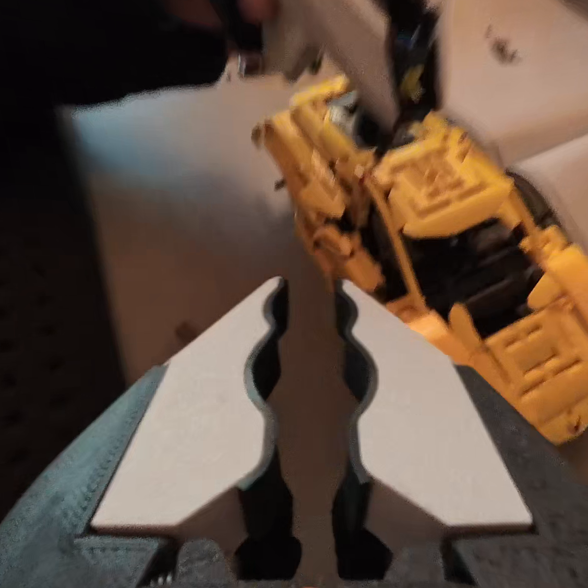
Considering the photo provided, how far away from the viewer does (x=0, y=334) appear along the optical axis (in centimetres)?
24.3

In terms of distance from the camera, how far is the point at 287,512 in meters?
0.207

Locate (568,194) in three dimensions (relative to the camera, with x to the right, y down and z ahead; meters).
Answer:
(0.183, -0.063, 0.274)

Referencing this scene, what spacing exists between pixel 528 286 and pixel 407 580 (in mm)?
211

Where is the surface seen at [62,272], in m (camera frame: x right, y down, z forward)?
(-0.139, -0.011, 0.266)

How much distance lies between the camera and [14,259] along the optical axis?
0.270m

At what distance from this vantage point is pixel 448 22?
0.408 meters

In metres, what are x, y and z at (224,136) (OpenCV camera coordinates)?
(-0.053, -0.121, 0.348)

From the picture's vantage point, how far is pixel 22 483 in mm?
201

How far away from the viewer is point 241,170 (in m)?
0.329

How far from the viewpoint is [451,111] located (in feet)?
1.104

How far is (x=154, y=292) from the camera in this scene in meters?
0.277

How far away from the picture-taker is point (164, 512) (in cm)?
6.4
